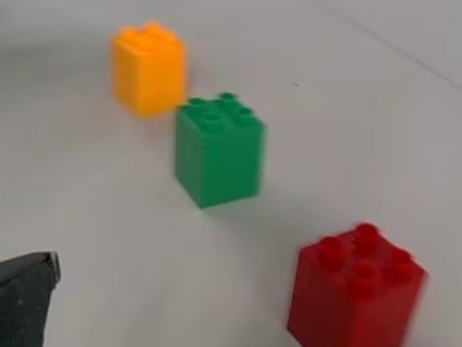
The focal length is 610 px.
distance from the yellow-orange cube at pixel (148, 53) to the green cube at pixel (220, 134): 9.1 cm.
the yellow-orange cube at pixel (148, 53) - width: 4.0 cm.
nearer item, the green cube at pixel (220, 134) vs the yellow-orange cube at pixel (148, 53): The green cube.
required jaw opening for the green cube at pixel (220, 134): 3.9 cm.
